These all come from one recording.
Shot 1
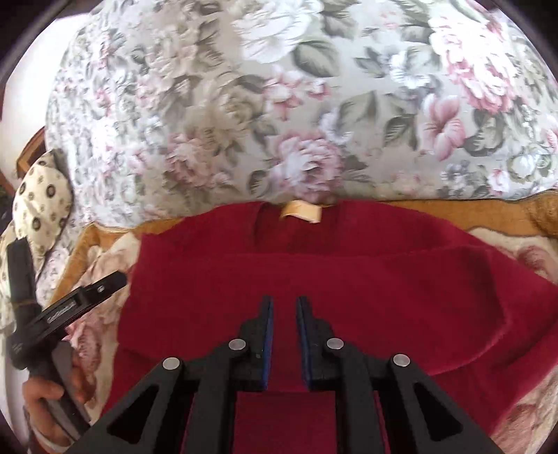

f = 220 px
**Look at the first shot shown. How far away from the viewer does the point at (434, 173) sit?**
18.2 centimeters.

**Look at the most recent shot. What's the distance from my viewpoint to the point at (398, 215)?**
18.5 centimeters.

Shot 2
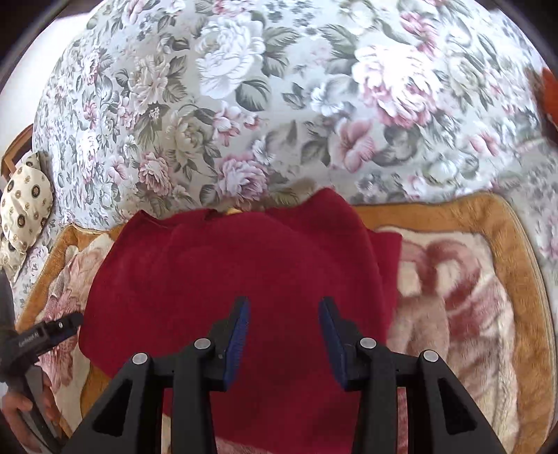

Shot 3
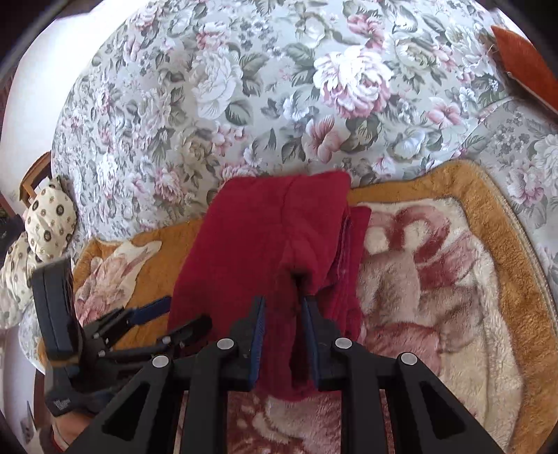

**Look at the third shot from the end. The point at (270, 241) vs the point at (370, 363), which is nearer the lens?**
The point at (370, 363).

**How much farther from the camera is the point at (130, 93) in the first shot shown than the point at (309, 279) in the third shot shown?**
11.1 centimeters.

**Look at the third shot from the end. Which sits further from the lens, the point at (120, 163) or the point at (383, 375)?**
The point at (120, 163).

